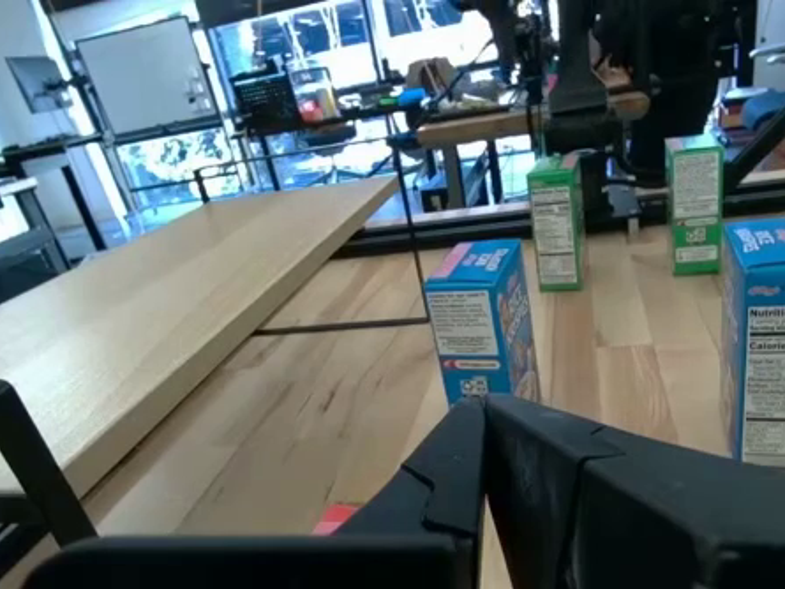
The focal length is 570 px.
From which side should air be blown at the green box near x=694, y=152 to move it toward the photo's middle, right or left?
right
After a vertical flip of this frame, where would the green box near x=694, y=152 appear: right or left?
right
